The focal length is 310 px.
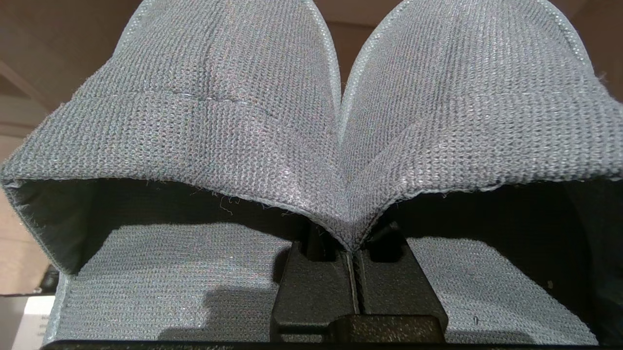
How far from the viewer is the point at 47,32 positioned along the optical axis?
617mm

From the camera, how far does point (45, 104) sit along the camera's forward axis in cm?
62.8

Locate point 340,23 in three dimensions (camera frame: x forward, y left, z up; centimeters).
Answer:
(91.4, -7.5, 43.9)

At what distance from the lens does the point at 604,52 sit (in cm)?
70.7

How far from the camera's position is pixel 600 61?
28.01 inches

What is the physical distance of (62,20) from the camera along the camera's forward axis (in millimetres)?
646

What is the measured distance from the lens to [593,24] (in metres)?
0.75

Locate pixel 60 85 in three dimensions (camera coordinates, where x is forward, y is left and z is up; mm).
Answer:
(658, 536, 188)

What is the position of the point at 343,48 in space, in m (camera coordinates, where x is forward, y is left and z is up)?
(0.872, -0.080, 0.350)

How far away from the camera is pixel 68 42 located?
66.5 centimetres

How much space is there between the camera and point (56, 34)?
24.98 inches

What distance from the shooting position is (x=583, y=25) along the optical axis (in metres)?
0.77
